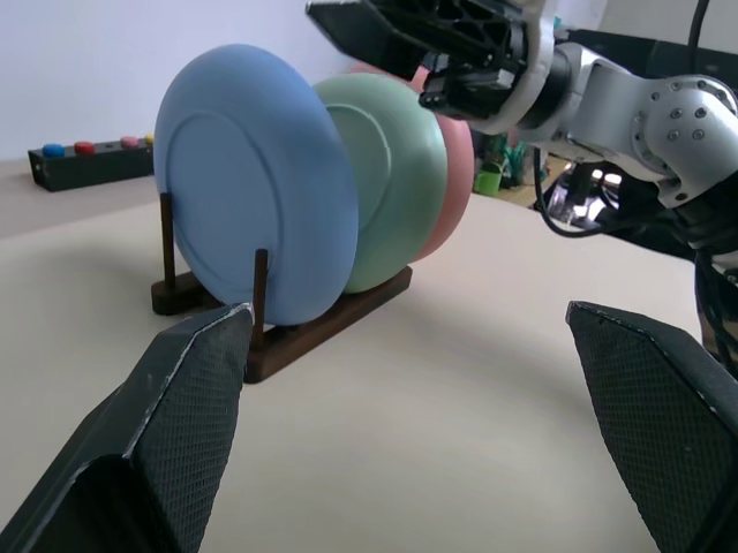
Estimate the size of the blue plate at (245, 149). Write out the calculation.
True span ≈ 16.6 cm
Edges: (212, 51), (304, 322)
Span in pixels = √((304 - 212)² + (322 - 51)²) = 286 px
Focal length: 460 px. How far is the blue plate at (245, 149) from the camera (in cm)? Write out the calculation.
Distance = focal length × true span / span in pixels = 460 × 16.6 / 286 = 26.7 cm
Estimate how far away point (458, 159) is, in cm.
33.4
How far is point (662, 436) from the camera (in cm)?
6.9
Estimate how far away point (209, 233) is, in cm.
29.5
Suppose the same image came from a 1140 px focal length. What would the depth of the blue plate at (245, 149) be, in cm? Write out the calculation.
Distance = focal length × true span / span in pixels = 1140 × 16.6 / 286 = 66.2 cm
